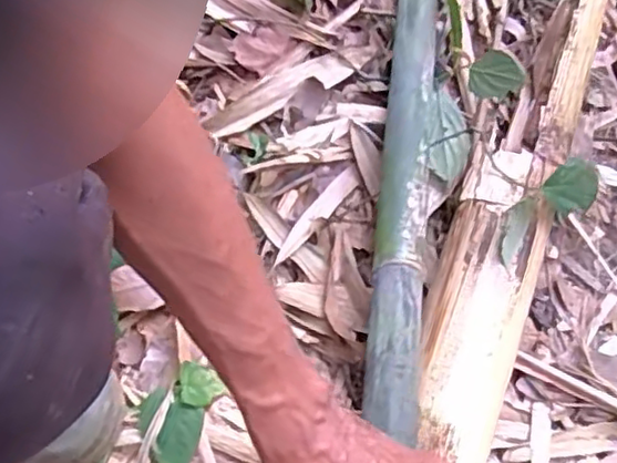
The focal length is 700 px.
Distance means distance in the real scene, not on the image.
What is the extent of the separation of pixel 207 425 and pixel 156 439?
0.142 ft

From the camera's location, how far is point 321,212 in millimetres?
645

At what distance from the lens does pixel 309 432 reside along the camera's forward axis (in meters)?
0.400

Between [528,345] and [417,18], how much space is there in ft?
1.091

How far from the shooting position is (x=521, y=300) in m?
0.546

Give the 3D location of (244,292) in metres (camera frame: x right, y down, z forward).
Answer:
(-0.031, 0.032, 0.365)

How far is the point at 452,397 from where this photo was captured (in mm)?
507

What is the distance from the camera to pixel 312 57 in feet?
2.316

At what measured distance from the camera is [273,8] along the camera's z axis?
71.8 centimetres

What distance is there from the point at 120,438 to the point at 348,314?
204 millimetres

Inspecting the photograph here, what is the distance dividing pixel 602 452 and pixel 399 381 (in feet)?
0.764

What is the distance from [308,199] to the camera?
64.3 centimetres

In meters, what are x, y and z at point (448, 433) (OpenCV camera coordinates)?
(0.102, 0.146, 0.494)

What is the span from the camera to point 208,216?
1.138 ft

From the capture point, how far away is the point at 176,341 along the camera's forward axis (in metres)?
0.582

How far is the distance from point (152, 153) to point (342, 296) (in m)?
0.312

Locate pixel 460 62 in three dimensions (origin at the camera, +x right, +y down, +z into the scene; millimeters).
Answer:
(149, -163, 673)
